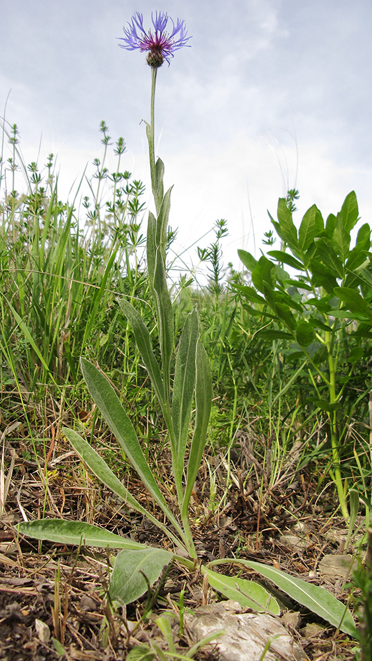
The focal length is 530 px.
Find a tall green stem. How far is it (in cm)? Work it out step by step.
Pixel: (334, 427)
Endpoints: (326, 332), (346, 520)
Apparent span = sqrt((346 - 326)^2 + (520 - 332)^2) = 189 px
Actual span ≈ 16.1 cm
Distance from the camera = focal length * actual span / apparent span = 530 * 16.1 / 189 = 45.1 cm
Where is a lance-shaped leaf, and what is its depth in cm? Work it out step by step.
Pixel: (184, 388)
Endpoints: (178, 492), (194, 308)
Apparent span = sqrt((194 - 178)^2 + (492 - 308)^2) = 185 px
Actual span ≈ 14.1 cm
Distance from the camera = focal length * actual span / apparent span = 530 * 14.1 / 185 = 40.4 cm
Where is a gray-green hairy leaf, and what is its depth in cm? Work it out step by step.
Pixel: (75, 533)
Endpoints: (17, 525), (144, 545)
Apparent span = sqrt((144 - 17)^2 + (545 - 525)^2) = 129 px
Actual span ≈ 8.3 cm
Distance from the camera = focal length * actual span / apparent span = 530 * 8.3 / 129 = 34.1 cm
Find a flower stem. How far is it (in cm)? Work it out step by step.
Pixel: (153, 141)
Endpoints: (152, 67), (157, 215)
Apparent span = sqrt((157 - 152)^2 + (215 - 67)^2) = 148 px
Actual span ≈ 10.2 cm
Distance from the camera = focal length * actual span / apparent span = 530 * 10.2 / 148 = 36.5 cm
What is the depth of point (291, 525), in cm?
43.7
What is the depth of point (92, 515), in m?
0.40
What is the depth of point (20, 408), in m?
0.47
